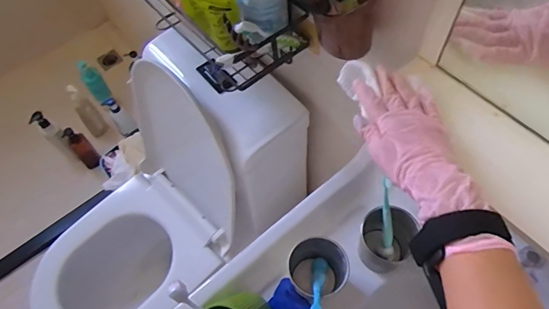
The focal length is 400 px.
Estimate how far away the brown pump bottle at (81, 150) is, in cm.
156.2
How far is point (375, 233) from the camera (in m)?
0.530
